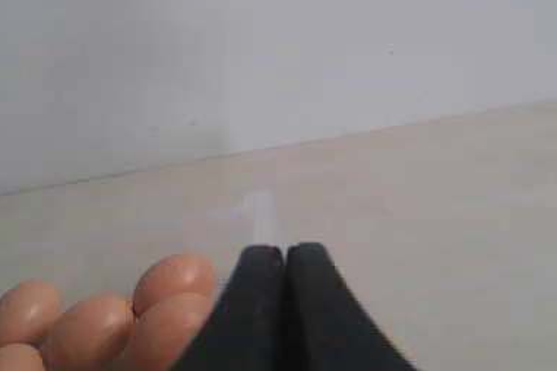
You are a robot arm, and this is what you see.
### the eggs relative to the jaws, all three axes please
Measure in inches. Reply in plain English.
Approximately 4.4in to the left, 8.4in down and 10.4in forward.

